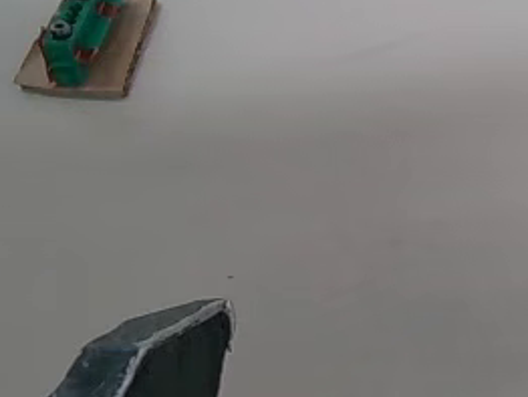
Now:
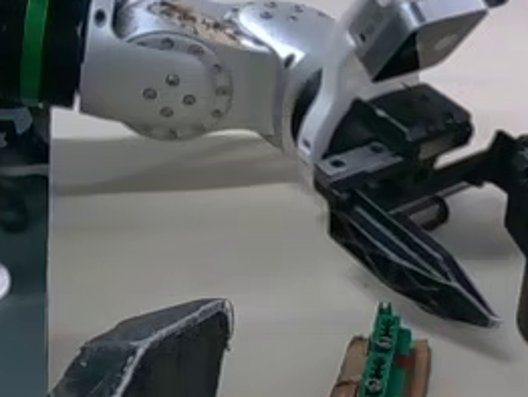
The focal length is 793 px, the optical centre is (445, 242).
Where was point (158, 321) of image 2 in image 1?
on the gripper
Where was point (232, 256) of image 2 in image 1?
out of view
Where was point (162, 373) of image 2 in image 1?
on the gripper
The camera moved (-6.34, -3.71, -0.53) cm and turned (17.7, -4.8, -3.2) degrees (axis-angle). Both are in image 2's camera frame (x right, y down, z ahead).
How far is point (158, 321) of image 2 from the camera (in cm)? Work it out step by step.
Match in image 1: it moves with the camera, so can't triangulate
Estimated depth ~ 9.2 cm
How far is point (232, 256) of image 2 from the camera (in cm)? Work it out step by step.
Match in image 1: out of view, so can't triangulate
Estimated depth ~ 31.3 cm
